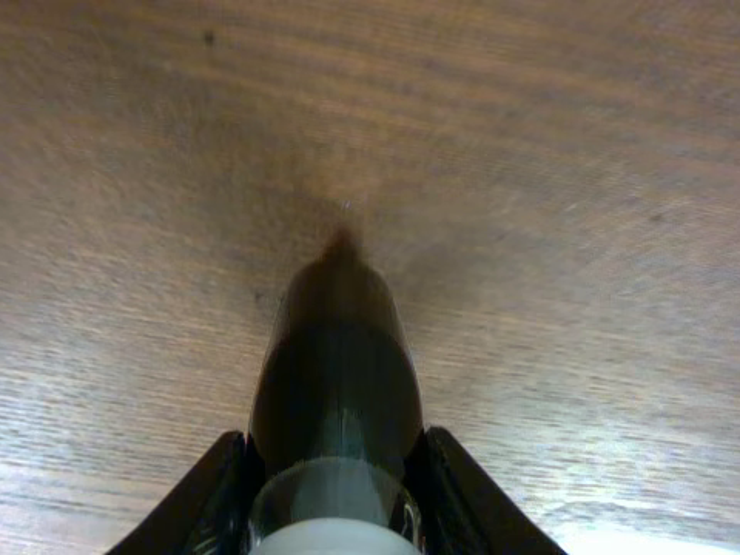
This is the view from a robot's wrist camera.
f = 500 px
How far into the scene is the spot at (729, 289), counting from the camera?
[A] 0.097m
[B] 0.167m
B

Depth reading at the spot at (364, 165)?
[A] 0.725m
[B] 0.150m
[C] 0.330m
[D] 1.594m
B

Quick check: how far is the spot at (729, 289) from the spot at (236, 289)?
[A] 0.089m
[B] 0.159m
B

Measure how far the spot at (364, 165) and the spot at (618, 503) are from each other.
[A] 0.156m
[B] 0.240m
A

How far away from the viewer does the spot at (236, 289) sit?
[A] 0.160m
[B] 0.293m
A

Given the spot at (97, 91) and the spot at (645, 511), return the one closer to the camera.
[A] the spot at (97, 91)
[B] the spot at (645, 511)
A

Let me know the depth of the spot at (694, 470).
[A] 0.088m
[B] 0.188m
B

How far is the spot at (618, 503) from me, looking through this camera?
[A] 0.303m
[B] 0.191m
B

